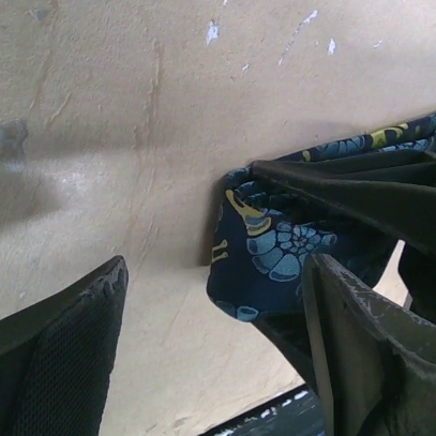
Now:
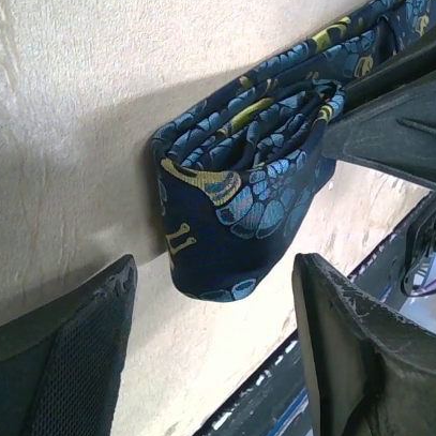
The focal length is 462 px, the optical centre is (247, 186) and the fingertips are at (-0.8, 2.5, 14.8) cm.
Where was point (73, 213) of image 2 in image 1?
[160, 216]
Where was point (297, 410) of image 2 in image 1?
out of view
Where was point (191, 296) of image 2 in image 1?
[212, 300]
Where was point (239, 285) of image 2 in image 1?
[244, 308]
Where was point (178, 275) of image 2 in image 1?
[210, 282]
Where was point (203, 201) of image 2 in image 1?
[241, 228]
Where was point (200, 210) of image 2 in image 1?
[237, 233]
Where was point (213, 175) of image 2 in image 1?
[254, 211]
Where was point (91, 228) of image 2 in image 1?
[169, 230]
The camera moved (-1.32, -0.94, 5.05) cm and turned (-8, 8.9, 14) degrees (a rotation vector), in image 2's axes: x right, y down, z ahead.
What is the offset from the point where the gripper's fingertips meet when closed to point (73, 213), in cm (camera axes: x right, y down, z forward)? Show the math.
In image 1: (160, 216)
Lens distortion: small
With the camera's turn undone = (160, 216) rotated by (8, -8.9, -14) degrees = (86, 182)
Shift in y = 182 - 213 = -31 px
Pixels from centre = 182 - 186 = -4 px
Depth = (focal length · move down - pixels from centre · move ahead) / shift = (462 · (-0.94) - (-4) · 5.05) / (-31) = (-434.28 - (-20.2)) / (-31) = -414.08 / (-31) = 13.4 cm
Right of the camera = (x - centre x) · depth / focal length = (73 - 247) · 13.4 / 462 = -5.0 cm
Down from the camera = (y - centre y) · depth / focal length = (213 - 186) · 13.4 / 462 = 0.8 cm
From the fingertips = (right, down, depth) - fingertips = (-5.0, 0.8, 13.4) - (-0.8, 2.5, 14.8) = (-4.2, -1.7, -1.4) cm
Would the fingertips close on that exact spot? no
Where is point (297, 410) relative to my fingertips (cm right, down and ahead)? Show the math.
In image 1: out of view, so can't triangulate
Estimated depth ≈ 33.5 cm
Right of the camera ≈ 3.6 cm
Down from the camera ≈ 16.4 cm
From the fingertips = (right, down, depth) - fingertips = (3.6, 16.4, 33.5) - (-0.8, 2.5, 14.8) = (4.4, 13.9, 18.7) cm
Would the fingertips close on that exact spot? no
